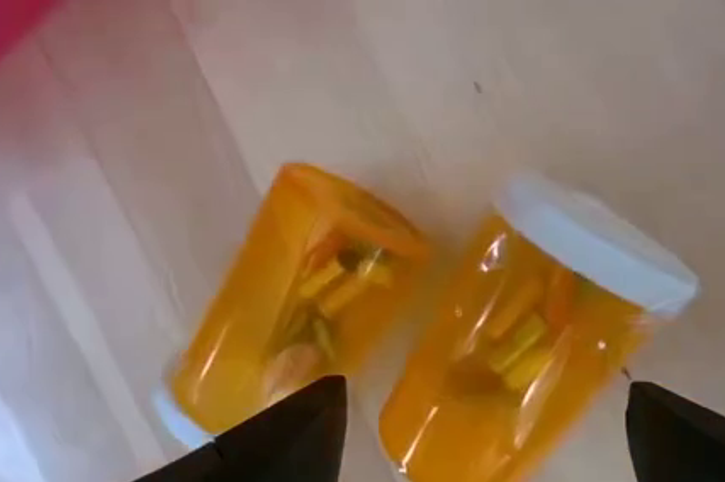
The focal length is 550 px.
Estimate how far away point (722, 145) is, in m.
0.130
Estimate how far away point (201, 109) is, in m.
0.169
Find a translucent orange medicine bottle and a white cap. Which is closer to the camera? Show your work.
Translucent orange medicine bottle: at (333, 255), depth ≈ 12.9 cm
White cap: at (581, 252), depth ≈ 10.5 cm
Compare the depths: 10.5 < 12.9
Answer: white cap
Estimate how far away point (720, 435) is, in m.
0.078
